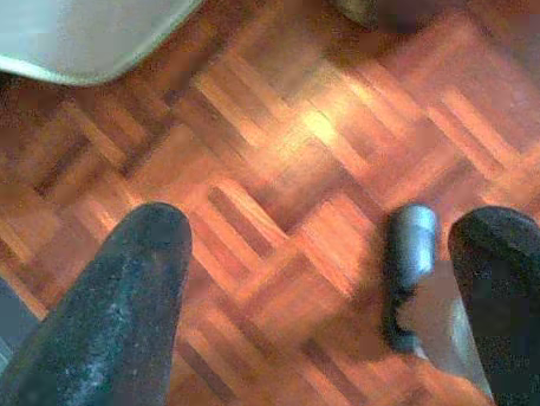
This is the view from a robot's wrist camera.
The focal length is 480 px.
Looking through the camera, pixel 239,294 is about 68 centimeters away.
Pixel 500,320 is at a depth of 8 centimeters.
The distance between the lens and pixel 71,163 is 72 centimeters.
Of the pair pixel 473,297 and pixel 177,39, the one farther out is pixel 177,39.
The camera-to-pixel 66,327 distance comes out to 6 centimeters.
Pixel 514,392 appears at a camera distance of 8 centimeters.
